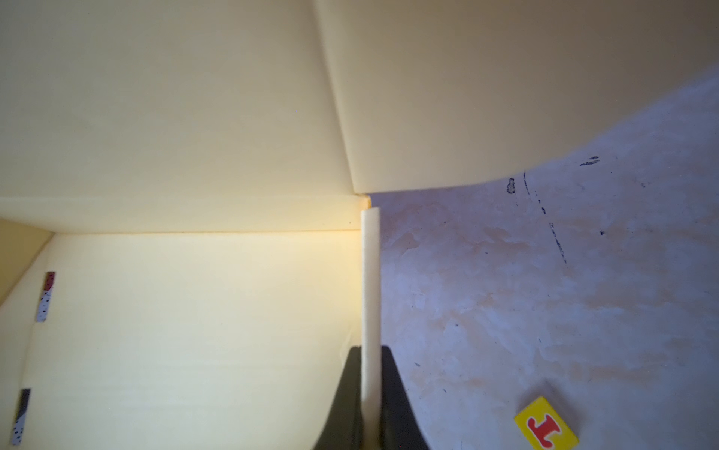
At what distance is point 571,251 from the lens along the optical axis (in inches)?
9.53

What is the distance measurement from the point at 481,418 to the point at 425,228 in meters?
0.196

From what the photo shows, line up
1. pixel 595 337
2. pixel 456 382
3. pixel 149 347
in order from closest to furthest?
1. pixel 149 347
2. pixel 595 337
3. pixel 456 382

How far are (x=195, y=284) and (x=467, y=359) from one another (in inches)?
9.55

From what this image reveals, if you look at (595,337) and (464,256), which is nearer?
(595,337)

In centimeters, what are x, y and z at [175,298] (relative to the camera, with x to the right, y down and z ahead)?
(-9.4, 3.7, 12.6)

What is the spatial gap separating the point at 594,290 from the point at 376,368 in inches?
9.74

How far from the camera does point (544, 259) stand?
25.1 cm

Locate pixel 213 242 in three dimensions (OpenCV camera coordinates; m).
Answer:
(-0.080, 0.011, 0.135)

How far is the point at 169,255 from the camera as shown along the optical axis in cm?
13.2

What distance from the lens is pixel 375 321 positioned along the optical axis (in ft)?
0.203

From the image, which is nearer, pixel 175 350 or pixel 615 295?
pixel 175 350

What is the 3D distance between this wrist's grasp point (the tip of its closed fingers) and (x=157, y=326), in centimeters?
10.2

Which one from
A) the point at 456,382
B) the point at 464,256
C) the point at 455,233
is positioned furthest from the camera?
the point at 455,233

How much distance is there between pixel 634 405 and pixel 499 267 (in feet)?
0.421

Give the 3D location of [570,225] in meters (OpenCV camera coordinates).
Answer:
(0.206, 0.006, 0.252)

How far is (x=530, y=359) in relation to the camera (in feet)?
0.727

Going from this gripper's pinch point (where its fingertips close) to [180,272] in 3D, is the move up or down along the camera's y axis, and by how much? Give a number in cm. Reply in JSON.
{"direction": "up", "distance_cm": 2.5}

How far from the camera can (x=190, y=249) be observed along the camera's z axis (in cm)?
13.3

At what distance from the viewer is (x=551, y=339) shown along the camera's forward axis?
0.723ft

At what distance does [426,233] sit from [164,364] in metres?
0.289

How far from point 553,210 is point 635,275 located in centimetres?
8.2

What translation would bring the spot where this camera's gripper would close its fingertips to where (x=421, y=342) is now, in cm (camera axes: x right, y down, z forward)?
(6.4, 7.7, 18.4)

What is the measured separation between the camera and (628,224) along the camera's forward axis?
0.745 feet

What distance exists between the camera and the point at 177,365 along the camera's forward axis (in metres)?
0.116

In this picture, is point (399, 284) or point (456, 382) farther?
point (399, 284)

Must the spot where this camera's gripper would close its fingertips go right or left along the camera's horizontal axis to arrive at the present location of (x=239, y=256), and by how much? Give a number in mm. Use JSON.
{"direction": "left", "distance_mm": 64}
